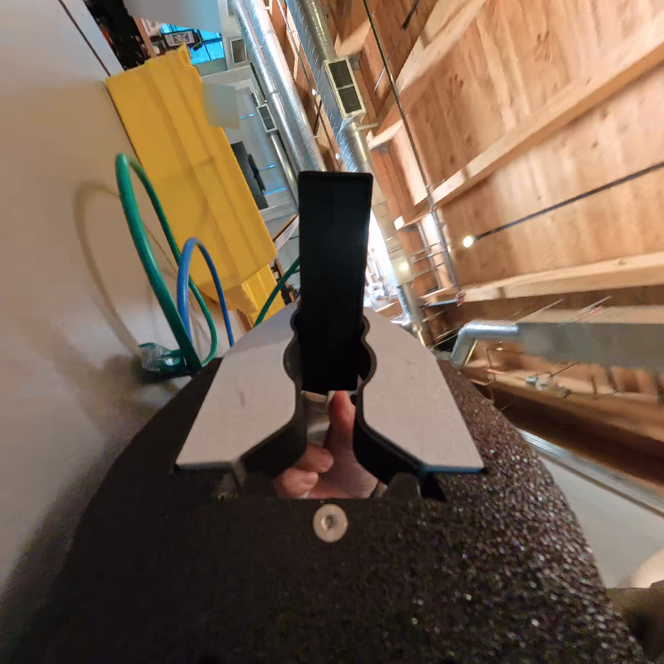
Q: Ranking the spot at pixel (458, 99) and the pale grey table near (54, 251) by distance from the camera, which comes out farther?
A: The spot at pixel (458, 99)
Q: Ranking the spot at pixel (596, 480) and the spot at pixel (64, 519) by distance from the camera, which comes out farther?
A: The spot at pixel (596, 480)
Q: Ranking the spot at pixel (107, 290) and the black rectangular switch box near (334, 280) by distance from the camera, which comes out farther?
A: The spot at pixel (107, 290)
Q: Ranking the spot at pixel (469, 308) and the spot at pixel (384, 364) by distance from the camera, which comes out farther?
A: The spot at pixel (469, 308)
Q: the depth at the spot at pixel (360, 122)?
A: 366.9 cm
Q: Estimate the true distance between the black rectangular switch box near (334, 280) and the spot at pixel (384, 364).
A: 3.6 cm
Q: The pale grey table near (54, 251) and the spot at pixel (64, 519): distance?
A: 9.7 cm
Q: How far is the spot at pixel (596, 480) located from the spot at pixel (360, 122)?
A: 480.7 cm
